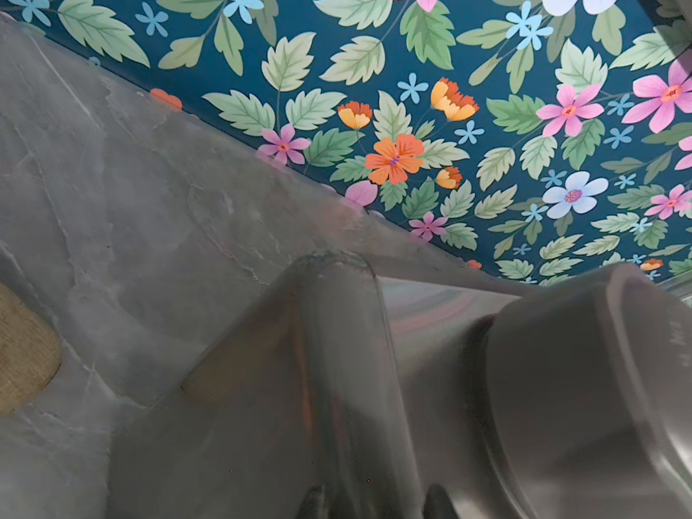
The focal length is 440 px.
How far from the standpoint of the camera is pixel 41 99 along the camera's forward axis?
381 mm

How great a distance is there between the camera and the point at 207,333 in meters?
0.377

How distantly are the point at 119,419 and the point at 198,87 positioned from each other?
12.53 inches

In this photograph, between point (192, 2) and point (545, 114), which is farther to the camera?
point (545, 114)

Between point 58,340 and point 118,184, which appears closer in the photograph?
point 58,340

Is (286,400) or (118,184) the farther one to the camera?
(118,184)

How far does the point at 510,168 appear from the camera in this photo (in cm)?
55.7

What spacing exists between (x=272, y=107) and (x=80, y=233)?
0.765 feet

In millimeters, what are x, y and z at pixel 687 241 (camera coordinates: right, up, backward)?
(563, 27, -669)

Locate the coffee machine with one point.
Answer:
[340,356]

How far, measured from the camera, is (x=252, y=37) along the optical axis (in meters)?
0.438

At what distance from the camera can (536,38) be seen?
0.423m

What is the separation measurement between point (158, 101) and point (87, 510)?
1.101 feet

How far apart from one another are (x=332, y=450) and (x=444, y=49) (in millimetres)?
426

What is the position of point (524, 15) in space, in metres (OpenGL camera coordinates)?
(0.173, 0.219, -0.407)

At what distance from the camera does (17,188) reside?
34.1cm

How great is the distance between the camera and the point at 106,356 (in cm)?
32.7

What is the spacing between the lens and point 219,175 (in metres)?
0.456
